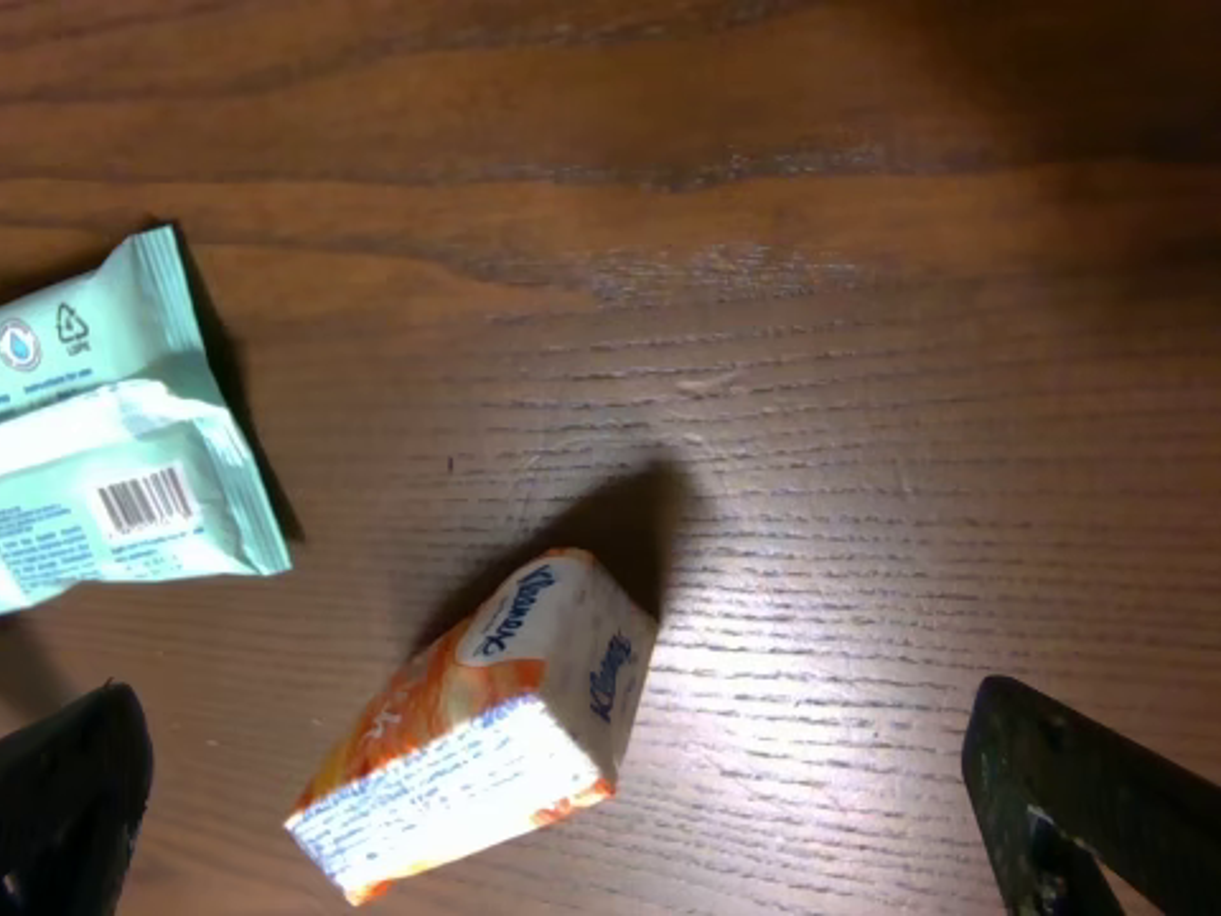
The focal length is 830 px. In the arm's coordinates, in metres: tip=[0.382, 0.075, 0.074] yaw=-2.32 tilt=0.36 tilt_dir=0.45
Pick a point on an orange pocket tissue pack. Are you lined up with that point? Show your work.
Orange pocket tissue pack: at (479, 751)
Spot straight below the gripper: (681, 508)
Gap right in the image ≈ -0.024 m
Gap up in the image ≈ -0.030 m
Image right, in the arm's axes = (cos(yaw), sin(yaw)) = (cos(-2.32), sin(-2.32)) = (-0.681, -0.732)
Image up, in the arm's axes = (-sin(yaw), cos(yaw)) = (0.732, -0.681)
Move = gap right × image right + gap up × image up = -0.024 × (-0.681, -0.732) + (-0.030) × (0.732, -0.681) = (-0.006, 0.038) m
Goal = tip + move = (0.382, 0.075) + (-0.006, 0.038) = (0.376, 0.113) m
Distance to move = √((-0.006)² + 0.038²) = 0.038 m
Lined up (within 0.02 m)? 0.038 ≥ 0.02, so no
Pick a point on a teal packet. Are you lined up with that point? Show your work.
Teal packet: at (54, 471)
Spot straight below the gripper: (681, 508)
Gap right in the image ≈ -0.154 m
Gap up in the image ≈ -0.004 m
Image right, in the arm's axes = (cos(yaw), sin(yaw)) = (cos(-2.32), sin(-2.32)) = (-0.681, -0.732)
Image up, in the arm's axes = (-sin(yaw), cos(yaw)) = (0.732, -0.681)
Move = gap right × image right + gap up × image up = -0.154 × (-0.681, -0.732) + (-0.004) × (0.732, -0.681) = (0.102, 0.115) m
Goal = tip + move = (0.382, 0.075) + (0.102, 0.115) = (0.484, 0.190) m
Distance to move = √(0.102² + 0.115²) = 0.154 m
Lined up (within 0.02 m)? 0.154 ≥ 0.02, so no
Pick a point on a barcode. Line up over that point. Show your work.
Barcode: at (146, 499)
Spot straight below the gripper: (681, 508)
Gap right in the image ≈ -0.128 m
Gap up in the image ≈ -0.009 m
Image right, in the arm's axes = (cos(yaw), sin(yaw)) = (cos(-2.32), sin(-2.32)) = (-0.681, -0.732)
Image up, in the arm's axes = (-sin(yaw), cos(yaw)) = (0.732, -0.681)
Move = gap right × image right + gap up × image up = -0.128 × (-0.681, -0.732) + (-0.009) × (0.732, -0.681) = (0.081, 0.100) m
Goal = tip + move = (0.382, 0.075) + (0.081, 0.100) = (0.463, 0.175) m
Distance to move = √(0.081² + 0.100²) = 0.129 m
Lined up before moving (within 0.02 m)? 0.129 ≥ 0.02, so no
